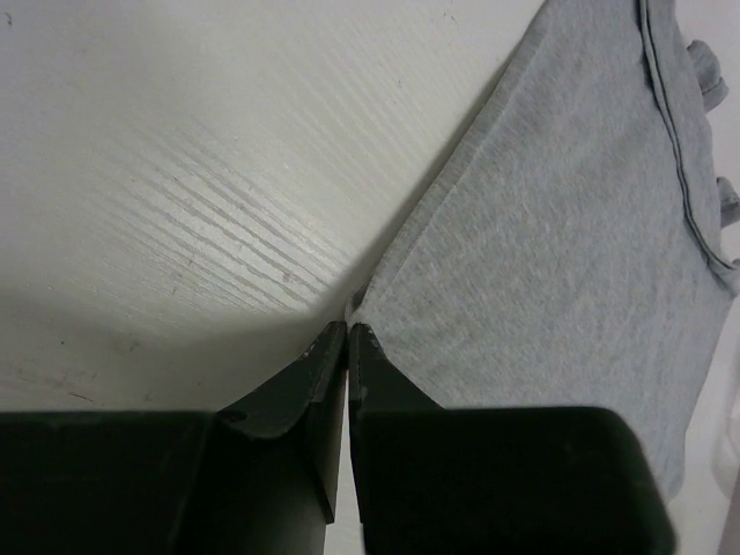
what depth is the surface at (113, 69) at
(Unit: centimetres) 10.3 cm
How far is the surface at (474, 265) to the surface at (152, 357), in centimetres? 13.1 cm
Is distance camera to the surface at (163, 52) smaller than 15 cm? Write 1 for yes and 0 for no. 1
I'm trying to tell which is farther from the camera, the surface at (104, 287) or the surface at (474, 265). the surface at (474, 265)
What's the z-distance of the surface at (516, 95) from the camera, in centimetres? 19.8 cm
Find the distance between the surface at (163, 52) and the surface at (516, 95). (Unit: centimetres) 14.9 cm
